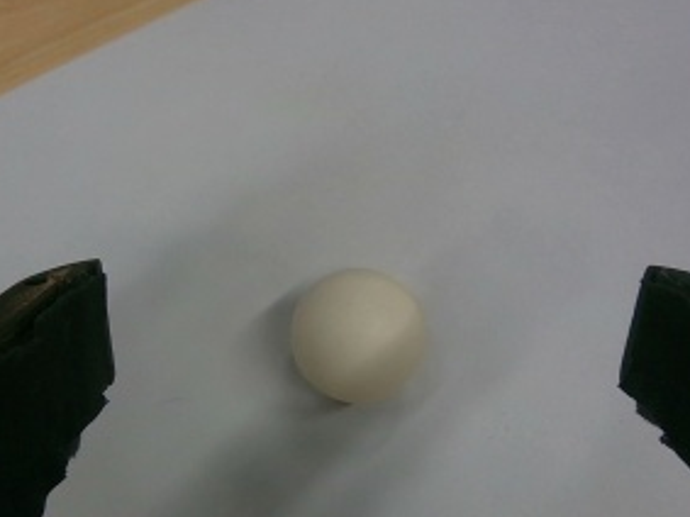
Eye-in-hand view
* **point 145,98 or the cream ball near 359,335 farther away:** point 145,98
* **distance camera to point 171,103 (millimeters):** 215
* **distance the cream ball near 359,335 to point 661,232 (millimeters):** 148
